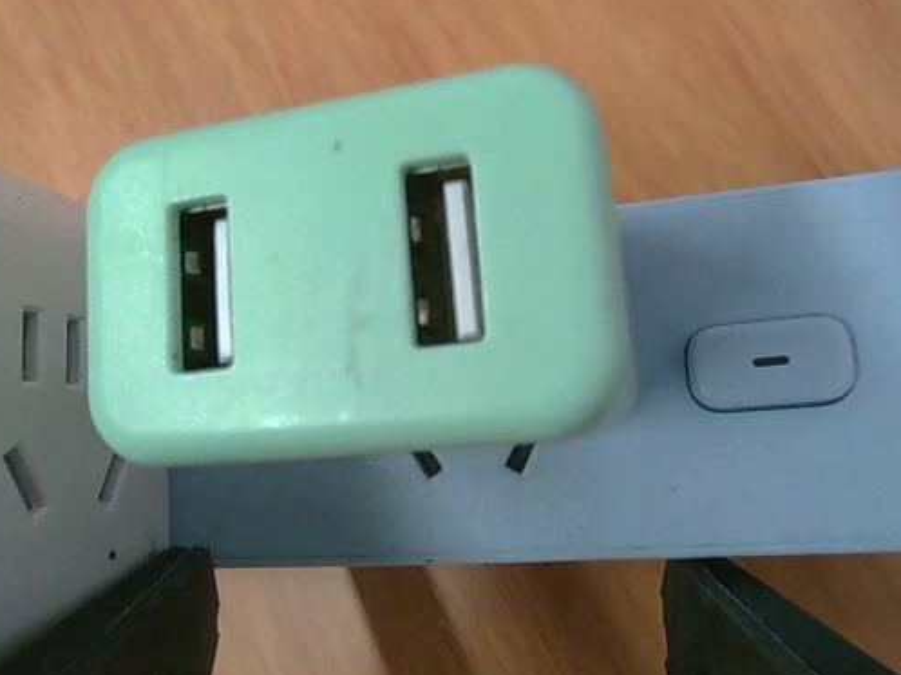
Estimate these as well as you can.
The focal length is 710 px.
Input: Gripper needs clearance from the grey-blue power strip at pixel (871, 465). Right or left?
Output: left
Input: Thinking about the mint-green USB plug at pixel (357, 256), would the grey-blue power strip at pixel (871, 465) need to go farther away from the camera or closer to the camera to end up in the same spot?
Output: closer
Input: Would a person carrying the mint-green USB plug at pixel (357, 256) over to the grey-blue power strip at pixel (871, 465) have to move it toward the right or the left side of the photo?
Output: right
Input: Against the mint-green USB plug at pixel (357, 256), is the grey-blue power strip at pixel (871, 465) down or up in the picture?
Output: down
